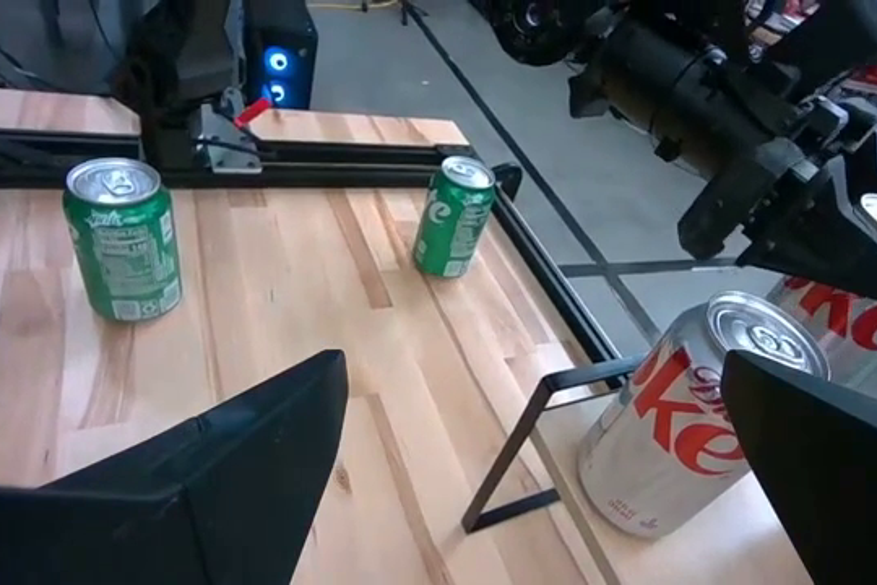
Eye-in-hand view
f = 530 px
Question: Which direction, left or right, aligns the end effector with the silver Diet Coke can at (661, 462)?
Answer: Right.

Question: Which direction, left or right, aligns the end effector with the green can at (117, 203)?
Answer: Left.

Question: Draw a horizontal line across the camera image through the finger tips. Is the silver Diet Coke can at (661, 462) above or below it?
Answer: The silver Diet Coke can at (661, 462) appears below the finger tips in the camera image.

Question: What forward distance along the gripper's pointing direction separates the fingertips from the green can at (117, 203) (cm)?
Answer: Looks like 25.4 cm.

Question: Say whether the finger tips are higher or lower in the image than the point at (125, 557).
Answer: In the image, the finger tips appear higher than the point at (125, 557).

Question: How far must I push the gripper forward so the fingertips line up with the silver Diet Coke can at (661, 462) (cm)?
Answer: 9.0 cm along the approach axis.

